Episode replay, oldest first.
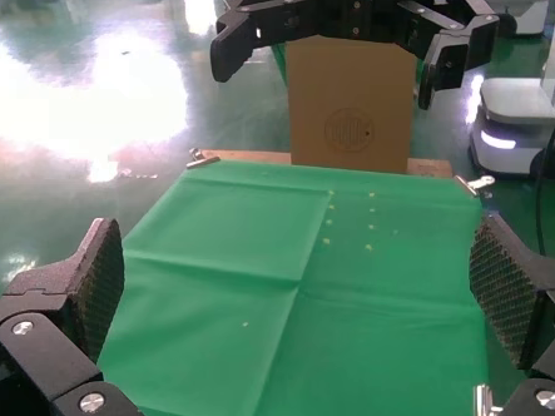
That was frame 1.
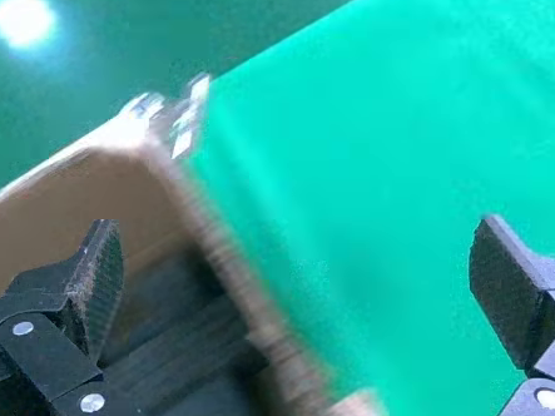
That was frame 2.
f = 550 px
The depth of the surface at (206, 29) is 18.7in.
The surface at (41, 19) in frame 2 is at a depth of 18.8in.
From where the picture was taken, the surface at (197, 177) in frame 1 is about 44.0in away.
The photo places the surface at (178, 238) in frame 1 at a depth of 37.1in.
